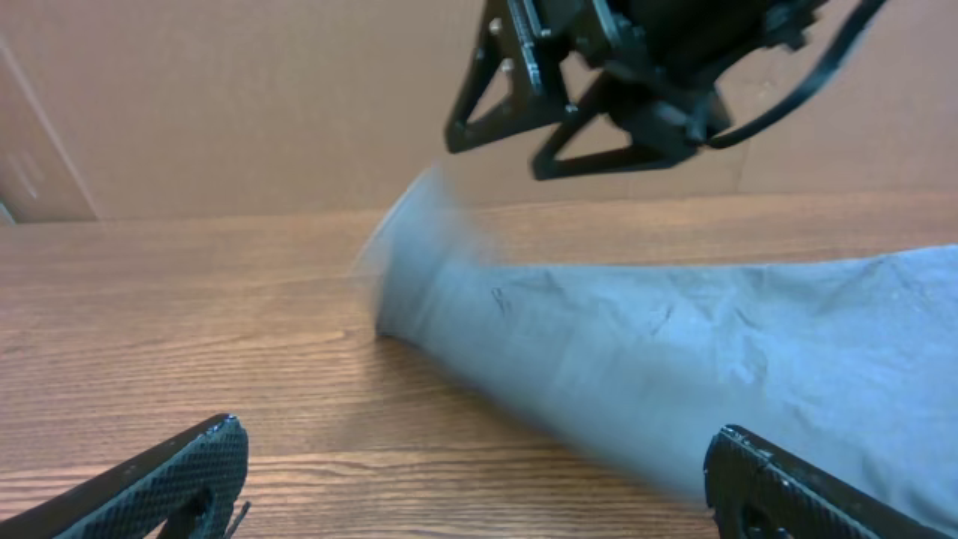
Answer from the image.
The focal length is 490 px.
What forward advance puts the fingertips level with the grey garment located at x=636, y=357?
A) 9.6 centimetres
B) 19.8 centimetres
B
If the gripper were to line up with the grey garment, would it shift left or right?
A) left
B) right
B
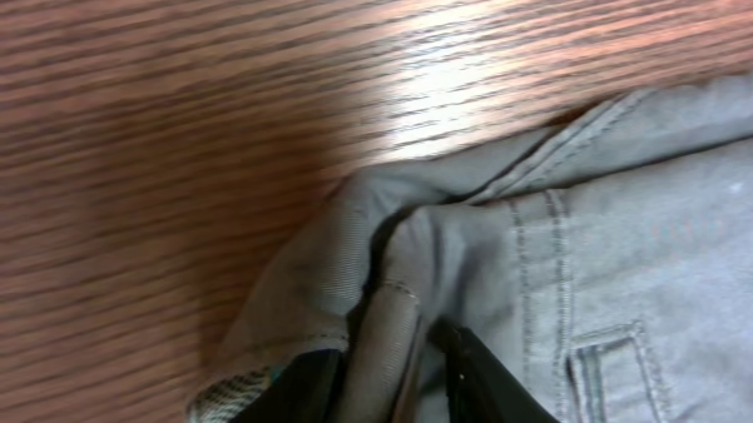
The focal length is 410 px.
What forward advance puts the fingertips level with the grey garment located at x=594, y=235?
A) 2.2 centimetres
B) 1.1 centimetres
A
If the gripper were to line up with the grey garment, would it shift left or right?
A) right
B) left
A
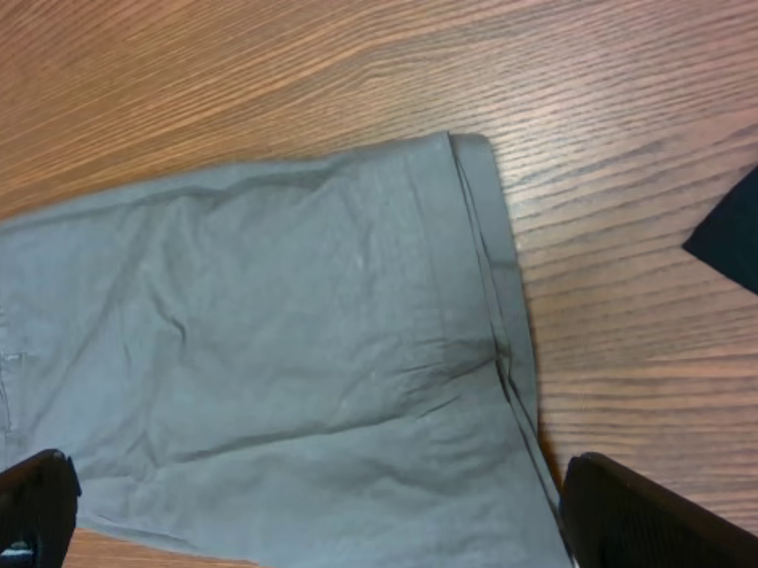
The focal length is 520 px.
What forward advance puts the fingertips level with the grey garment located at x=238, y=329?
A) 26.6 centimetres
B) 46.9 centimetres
A
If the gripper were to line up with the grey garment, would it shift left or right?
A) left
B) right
A
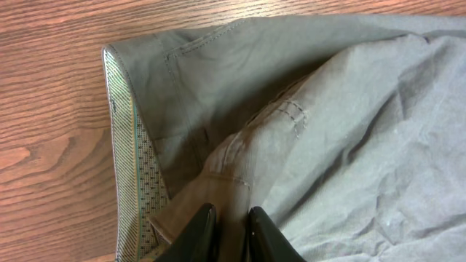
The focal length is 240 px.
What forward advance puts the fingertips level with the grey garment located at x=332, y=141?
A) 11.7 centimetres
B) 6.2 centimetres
A
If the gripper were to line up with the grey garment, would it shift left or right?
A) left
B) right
B
